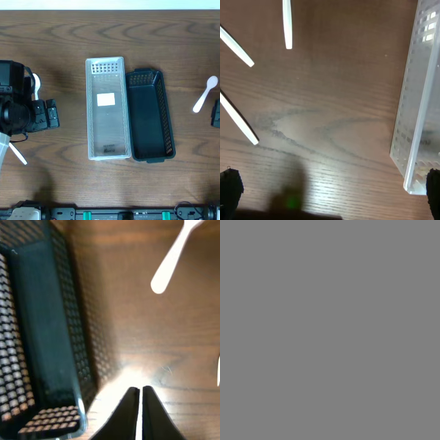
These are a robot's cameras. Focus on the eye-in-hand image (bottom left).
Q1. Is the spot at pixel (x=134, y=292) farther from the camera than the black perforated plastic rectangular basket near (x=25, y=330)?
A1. No.

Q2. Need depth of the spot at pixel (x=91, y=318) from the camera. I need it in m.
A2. 0.324 m.

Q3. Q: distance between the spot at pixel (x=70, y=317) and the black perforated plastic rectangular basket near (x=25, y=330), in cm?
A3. 11.0 cm.

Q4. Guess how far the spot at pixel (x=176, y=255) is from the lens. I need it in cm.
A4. 28.1 cm.

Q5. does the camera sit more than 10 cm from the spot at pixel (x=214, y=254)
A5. Yes.

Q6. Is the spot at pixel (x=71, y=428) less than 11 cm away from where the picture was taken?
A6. No.

